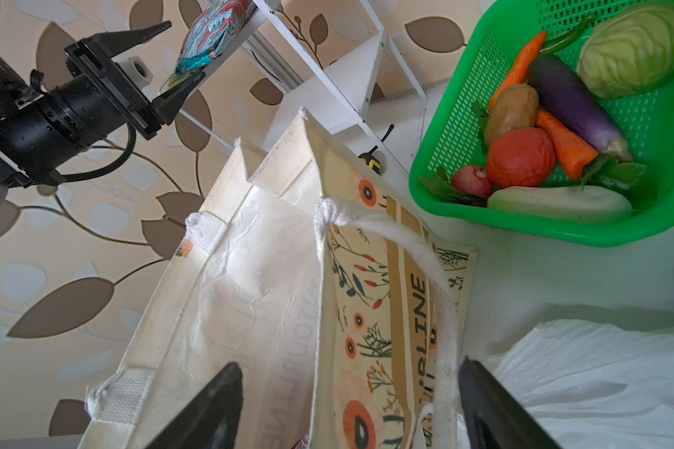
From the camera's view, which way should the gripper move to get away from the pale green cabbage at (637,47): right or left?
Left
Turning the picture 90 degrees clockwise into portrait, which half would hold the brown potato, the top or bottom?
Bottom
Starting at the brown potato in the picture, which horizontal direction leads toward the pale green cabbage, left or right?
Right
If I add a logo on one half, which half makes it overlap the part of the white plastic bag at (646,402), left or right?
Right
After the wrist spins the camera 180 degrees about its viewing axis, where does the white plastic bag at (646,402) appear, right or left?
Left
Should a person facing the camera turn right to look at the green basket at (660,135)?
No
